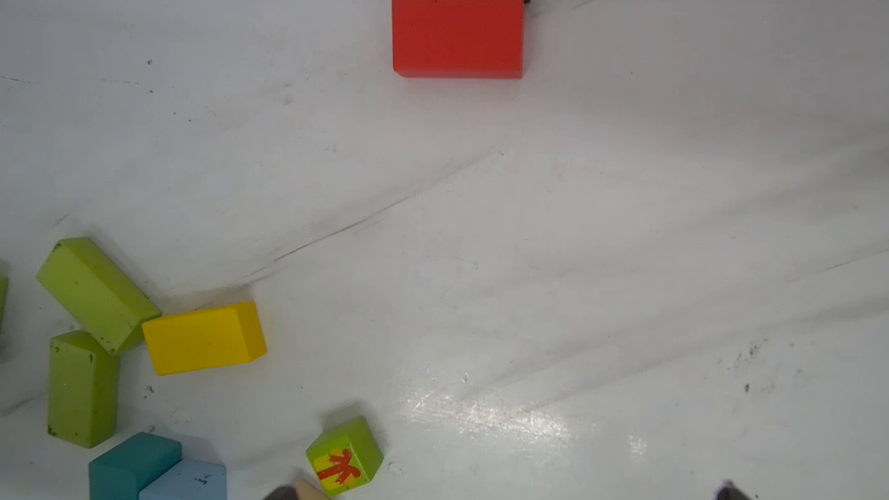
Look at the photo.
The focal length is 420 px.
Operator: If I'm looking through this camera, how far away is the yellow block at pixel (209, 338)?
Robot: 23.4 centimeters
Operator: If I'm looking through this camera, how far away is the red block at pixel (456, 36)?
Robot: 19.1 centimeters
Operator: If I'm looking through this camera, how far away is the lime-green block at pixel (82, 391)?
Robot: 25.0 centimeters
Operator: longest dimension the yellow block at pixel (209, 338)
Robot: 6.5 centimeters
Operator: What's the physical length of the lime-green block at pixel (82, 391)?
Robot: 6.5 centimeters
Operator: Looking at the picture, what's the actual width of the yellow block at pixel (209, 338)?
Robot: 3.1 centimeters
